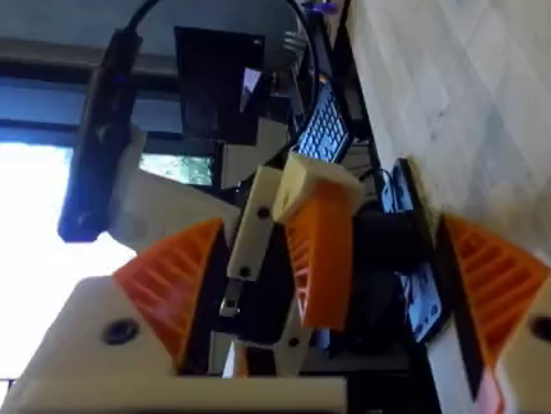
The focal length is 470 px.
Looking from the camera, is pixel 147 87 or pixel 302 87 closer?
pixel 302 87

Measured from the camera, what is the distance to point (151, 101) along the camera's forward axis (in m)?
3.442

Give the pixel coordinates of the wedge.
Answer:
[319,256]

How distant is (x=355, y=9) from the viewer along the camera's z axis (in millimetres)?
788

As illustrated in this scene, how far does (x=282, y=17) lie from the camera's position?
120.28 inches

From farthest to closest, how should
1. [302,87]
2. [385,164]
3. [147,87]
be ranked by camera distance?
1. [147,87]
2. [302,87]
3. [385,164]

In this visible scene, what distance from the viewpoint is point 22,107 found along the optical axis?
3.340 m

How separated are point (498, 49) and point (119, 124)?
28.5 centimetres

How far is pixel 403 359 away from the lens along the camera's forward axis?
2.150 meters

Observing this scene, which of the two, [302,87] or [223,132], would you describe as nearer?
[302,87]

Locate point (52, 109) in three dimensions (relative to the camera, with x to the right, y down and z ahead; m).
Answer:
(-1.518, -0.673, 3.369)

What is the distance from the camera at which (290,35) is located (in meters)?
1.640

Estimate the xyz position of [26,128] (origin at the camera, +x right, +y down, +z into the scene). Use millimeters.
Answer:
(-1630, -519, 3245)

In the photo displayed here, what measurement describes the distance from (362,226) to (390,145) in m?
0.171

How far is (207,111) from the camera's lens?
206.4 centimetres

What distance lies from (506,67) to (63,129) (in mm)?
3382

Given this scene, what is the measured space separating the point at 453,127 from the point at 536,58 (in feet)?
0.391

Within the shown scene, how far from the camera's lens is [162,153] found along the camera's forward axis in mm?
3432
